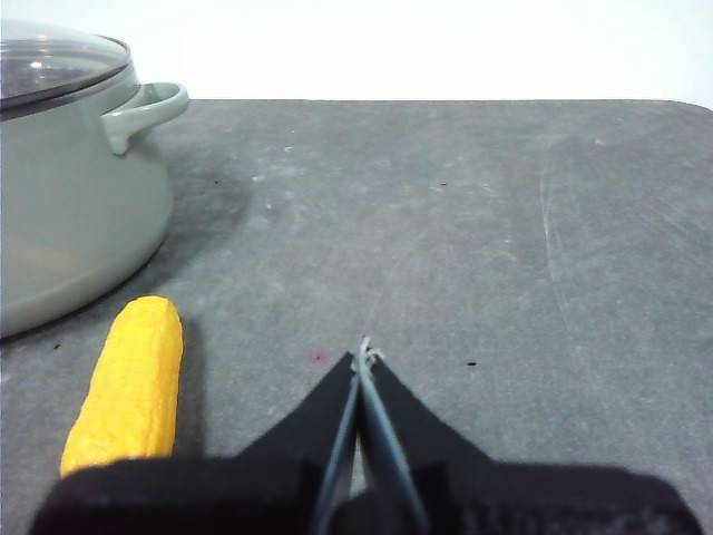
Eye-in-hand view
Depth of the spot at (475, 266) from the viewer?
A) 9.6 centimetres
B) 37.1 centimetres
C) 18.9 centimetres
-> B) 37.1 centimetres
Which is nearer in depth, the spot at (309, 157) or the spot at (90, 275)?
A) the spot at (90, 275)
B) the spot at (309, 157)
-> A) the spot at (90, 275)
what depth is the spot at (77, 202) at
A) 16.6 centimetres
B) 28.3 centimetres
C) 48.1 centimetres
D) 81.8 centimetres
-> B) 28.3 centimetres
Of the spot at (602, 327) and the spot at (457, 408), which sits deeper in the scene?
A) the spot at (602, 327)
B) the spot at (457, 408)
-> A) the spot at (602, 327)
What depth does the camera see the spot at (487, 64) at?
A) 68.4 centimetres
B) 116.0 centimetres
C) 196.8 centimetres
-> A) 68.4 centimetres
